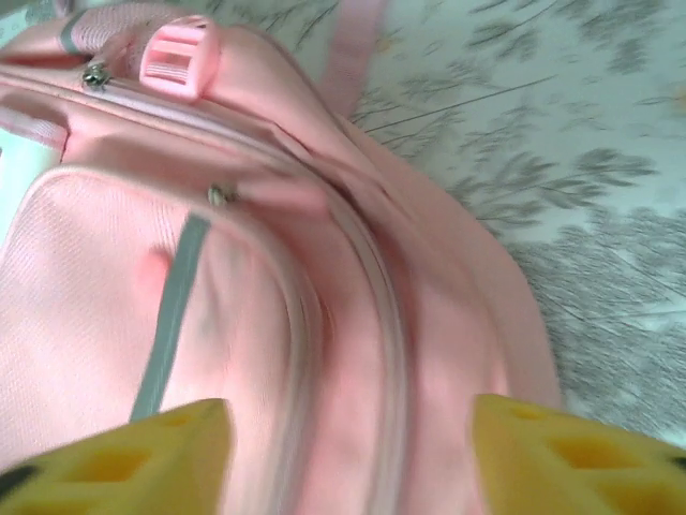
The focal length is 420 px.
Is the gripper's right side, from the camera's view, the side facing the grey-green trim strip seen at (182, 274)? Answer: No
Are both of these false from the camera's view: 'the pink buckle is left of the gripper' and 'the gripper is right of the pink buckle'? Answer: No
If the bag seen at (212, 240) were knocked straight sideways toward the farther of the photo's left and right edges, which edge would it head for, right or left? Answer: Right
